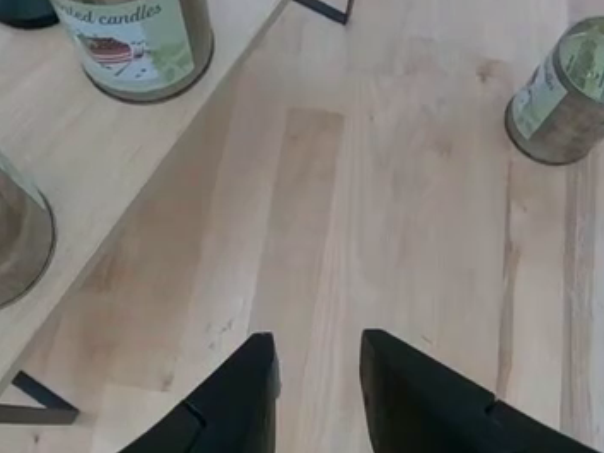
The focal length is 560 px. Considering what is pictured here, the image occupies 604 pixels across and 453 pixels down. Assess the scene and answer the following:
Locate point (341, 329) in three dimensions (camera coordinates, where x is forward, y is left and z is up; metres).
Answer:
(0.415, -0.029, -0.077)

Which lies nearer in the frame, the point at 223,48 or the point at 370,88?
the point at 223,48

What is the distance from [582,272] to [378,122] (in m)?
0.203

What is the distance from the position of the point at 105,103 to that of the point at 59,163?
0.043m

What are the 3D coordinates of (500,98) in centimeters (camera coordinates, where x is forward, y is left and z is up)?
(51.0, -17.5, 11.3)

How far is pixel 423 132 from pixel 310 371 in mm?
228

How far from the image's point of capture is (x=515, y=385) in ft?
1.346

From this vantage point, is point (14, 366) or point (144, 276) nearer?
point (14, 366)

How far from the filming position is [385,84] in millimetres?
504

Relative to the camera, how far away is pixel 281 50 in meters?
0.507

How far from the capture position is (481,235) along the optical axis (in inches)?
17.90

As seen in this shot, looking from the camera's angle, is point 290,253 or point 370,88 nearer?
point 290,253

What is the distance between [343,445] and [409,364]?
327 millimetres

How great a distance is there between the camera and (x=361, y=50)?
0.515 meters

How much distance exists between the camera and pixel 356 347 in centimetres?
41.1

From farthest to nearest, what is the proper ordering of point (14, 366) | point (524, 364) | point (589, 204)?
point (589, 204) → point (524, 364) → point (14, 366)

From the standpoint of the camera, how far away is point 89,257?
0.907 ft

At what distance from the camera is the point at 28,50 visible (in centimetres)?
31.4

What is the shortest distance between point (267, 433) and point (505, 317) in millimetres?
381

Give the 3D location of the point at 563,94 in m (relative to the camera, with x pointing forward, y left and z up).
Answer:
(0.419, -0.188, 0.095)

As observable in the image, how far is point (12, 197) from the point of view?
226mm

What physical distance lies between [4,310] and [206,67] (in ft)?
0.559

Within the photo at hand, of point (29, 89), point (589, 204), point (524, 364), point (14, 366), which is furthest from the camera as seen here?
point (589, 204)
